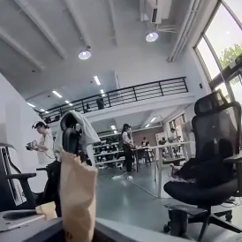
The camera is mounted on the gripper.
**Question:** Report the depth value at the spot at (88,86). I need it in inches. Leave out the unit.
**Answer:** 274.2

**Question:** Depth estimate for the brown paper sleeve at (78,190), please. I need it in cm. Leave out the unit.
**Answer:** 6.8

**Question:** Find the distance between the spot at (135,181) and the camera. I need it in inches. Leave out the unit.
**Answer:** 113.9

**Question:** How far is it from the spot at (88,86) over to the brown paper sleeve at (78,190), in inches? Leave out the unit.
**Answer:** 288.3

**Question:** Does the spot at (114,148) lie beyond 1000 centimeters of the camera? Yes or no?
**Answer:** No.

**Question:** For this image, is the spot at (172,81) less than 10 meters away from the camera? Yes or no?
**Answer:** Yes.

